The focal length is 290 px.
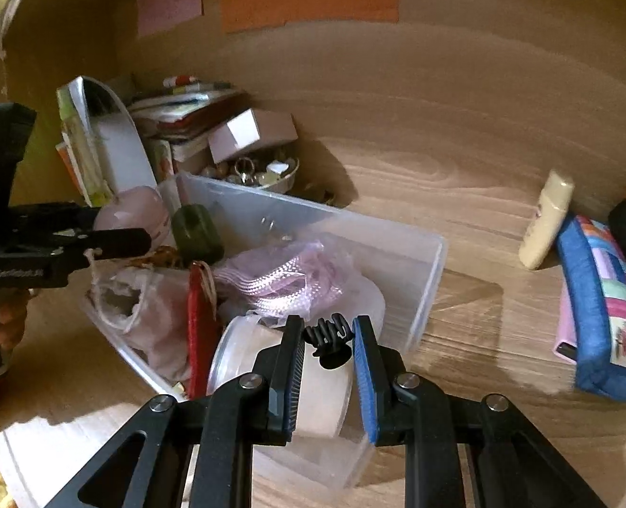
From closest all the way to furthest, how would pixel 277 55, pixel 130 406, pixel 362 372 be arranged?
pixel 362 372
pixel 130 406
pixel 277 55

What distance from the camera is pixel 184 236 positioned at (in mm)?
241

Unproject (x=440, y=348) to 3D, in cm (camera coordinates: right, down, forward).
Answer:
(9.3, 6.9, 19.4)

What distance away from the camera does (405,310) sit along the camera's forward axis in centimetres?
21.9

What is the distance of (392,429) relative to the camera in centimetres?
6.2

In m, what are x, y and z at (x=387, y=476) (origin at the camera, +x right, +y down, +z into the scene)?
(0.042, 0.130, 0.131)

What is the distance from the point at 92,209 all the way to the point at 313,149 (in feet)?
0.790

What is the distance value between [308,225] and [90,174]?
1.058ft

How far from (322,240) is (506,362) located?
0.172 meters

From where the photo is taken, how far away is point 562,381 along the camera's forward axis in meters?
0.150

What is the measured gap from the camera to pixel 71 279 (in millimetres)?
274

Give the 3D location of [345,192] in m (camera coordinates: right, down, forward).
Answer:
(0.038, -0.073, 0.341)

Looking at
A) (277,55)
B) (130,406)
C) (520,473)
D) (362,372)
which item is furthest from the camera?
(277,55)

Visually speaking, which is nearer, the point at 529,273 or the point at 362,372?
the point at 362,372

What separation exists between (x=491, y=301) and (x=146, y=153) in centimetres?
38.4

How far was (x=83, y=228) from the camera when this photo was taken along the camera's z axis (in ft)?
0.608

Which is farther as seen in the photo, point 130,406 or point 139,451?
point 130,406

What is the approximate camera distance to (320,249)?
0.173 m

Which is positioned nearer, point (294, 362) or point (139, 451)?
point (139, 451)

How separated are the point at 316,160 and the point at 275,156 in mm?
52

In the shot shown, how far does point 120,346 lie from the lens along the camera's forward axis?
0.125 metres

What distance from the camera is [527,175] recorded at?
0.229 meters

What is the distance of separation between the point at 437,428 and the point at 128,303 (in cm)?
17.2
